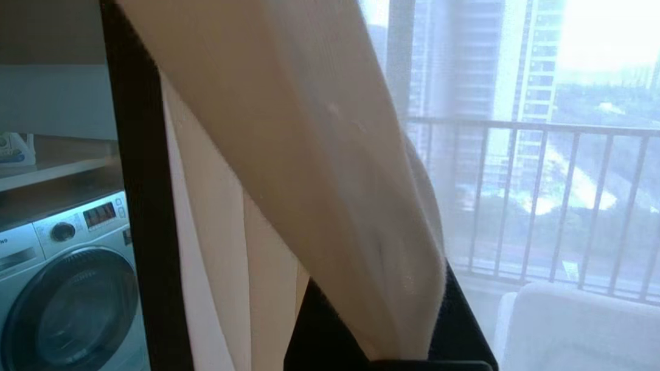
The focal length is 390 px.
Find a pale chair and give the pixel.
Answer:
[606, 342]

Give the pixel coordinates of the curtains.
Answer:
[314,178]

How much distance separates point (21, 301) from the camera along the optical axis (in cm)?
118.5

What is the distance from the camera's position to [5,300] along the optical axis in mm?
1145

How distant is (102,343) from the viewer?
1448 millimetres

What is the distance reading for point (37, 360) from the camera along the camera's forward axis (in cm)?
123.6

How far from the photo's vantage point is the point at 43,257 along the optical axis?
123.3 centimetres

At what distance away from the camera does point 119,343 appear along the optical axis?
4.979 ft
